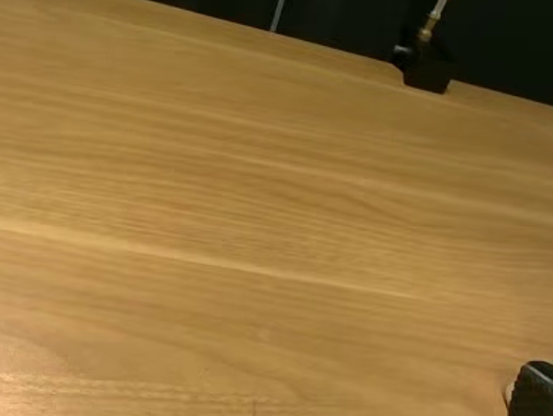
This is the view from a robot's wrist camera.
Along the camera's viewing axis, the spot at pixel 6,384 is 225 millimeters out.
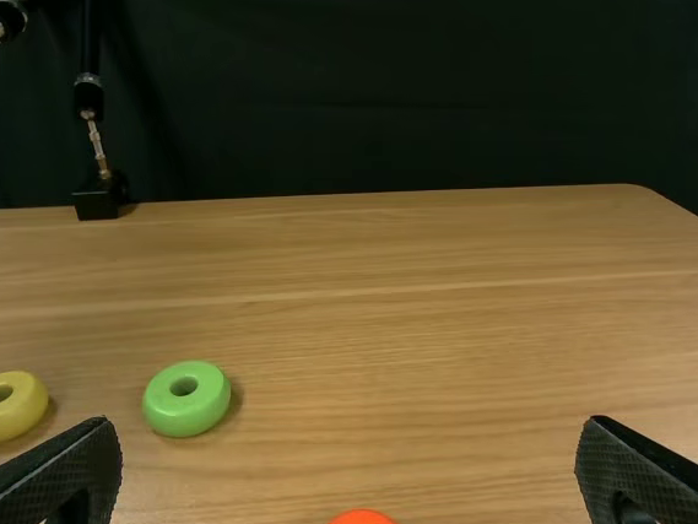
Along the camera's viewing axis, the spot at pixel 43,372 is 336 millimeters out.
